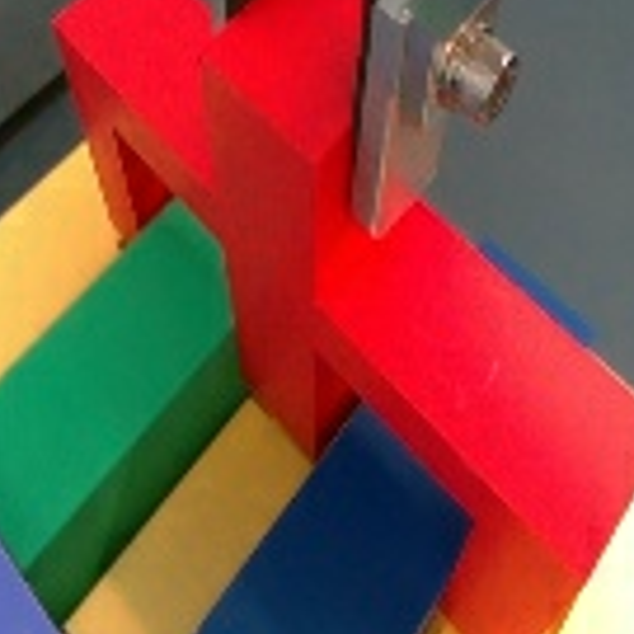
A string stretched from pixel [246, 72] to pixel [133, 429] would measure 8.4 centimeters.
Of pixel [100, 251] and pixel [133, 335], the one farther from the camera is pixel [100, 251].
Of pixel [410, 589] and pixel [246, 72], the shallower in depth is pixel [246, 72].
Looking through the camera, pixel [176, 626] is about 19.2 centimeters away.
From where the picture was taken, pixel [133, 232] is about 22.4 centimeters away.
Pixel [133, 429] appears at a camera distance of 18.4 centimeters.
